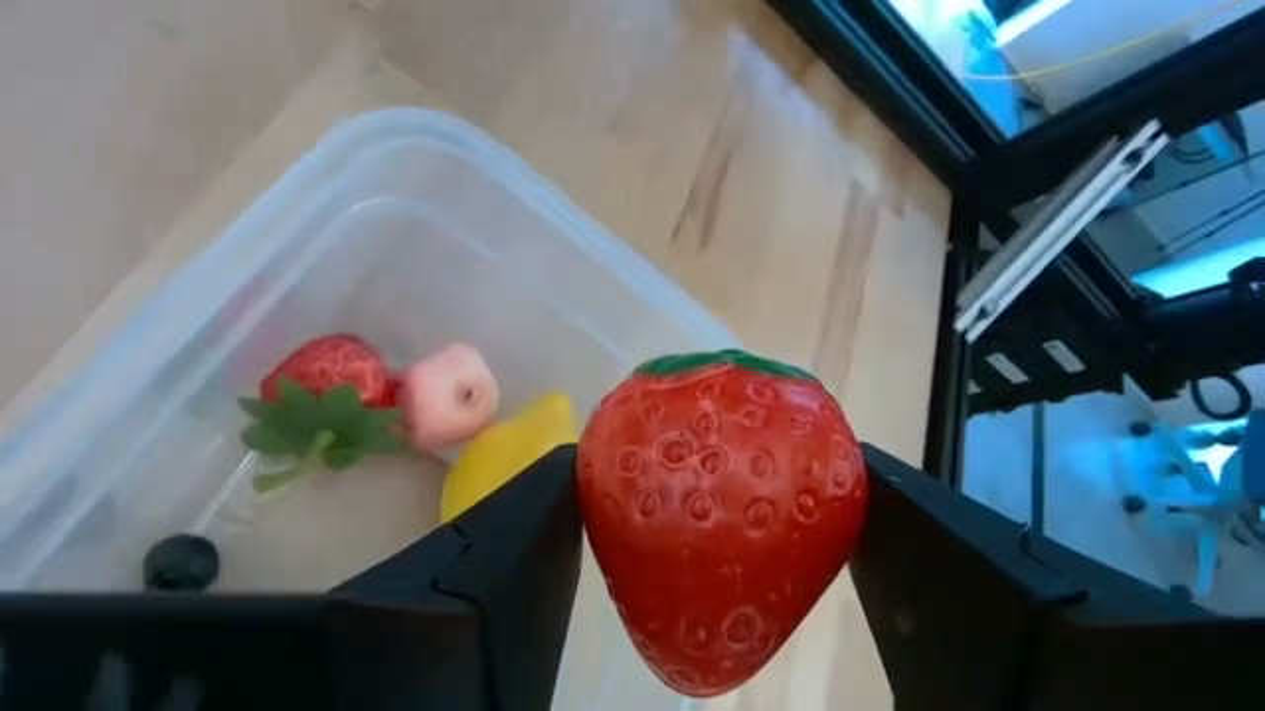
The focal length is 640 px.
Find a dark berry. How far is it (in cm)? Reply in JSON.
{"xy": [182, 563], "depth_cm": 14.5}
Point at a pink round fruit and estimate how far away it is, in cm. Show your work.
Pixel: (451, 388)
Edges: (406, 422), (492, 374)
Apparent size = sqrt((492 - 406)**2 + (422 - 374)**2) = 98 px
Real size ~ 2.8 cm
Distance = focal length * real size / apparent size = 640 * 2.8 / 98 = 18.3 cm
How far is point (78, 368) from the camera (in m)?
0.17
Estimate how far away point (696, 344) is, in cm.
16.7
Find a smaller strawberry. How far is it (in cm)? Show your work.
Pixel: (329, 372)
Edges: (248, 428), (396, 384)
Apparent size = sqrt((396 - 248)**2 + (428 - 384)**2) = 154 px
Real size ~ 4.4 cm
Distance = focal length * real size / apparent size = 640 * 4.4 / 154 = 18.3 cm
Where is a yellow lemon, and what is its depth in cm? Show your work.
Pixel: (499, 453)
Edges: (443, 489), (572, 408)
Apparent size = sqrt((572 - 443)**2 + (489 - 408)**2) = 152 px
Real size ~ 4.4 cm
Distance = focal length * real size / apparent size = 640 * 4.4 / 152 = 18.5 cm
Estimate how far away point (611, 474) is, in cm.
8.6
